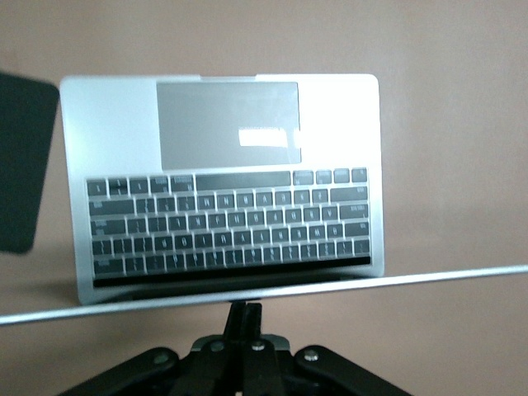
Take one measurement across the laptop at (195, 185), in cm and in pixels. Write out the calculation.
True span: about 30.6 cm
Opposite edges: (70, 190), (381, 178)
Span in the image = sqrt((381 - 70)^2 + (190 - 178)^2) = 311 px
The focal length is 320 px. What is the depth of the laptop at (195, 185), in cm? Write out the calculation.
Depth = focal length * true span / span in the image = 320 * 30.6 / 311 = 31.5 cm
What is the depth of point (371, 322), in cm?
34.4
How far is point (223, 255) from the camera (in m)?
0.315
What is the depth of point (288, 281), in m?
0.326
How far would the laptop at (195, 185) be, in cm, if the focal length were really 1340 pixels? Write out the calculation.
Depth = focal length * true span / span in the image = 1340 * 30.6 / 311 = 131.8 cm
